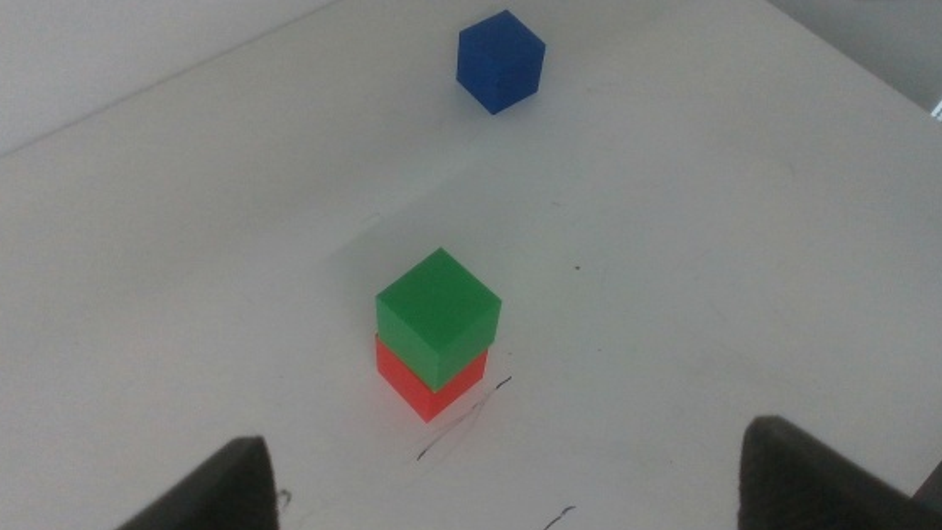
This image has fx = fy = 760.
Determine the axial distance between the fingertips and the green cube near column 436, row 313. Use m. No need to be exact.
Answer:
0.28 metres
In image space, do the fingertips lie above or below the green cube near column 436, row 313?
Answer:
below
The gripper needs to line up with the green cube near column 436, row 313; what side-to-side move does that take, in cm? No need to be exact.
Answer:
left: 3 centimetres
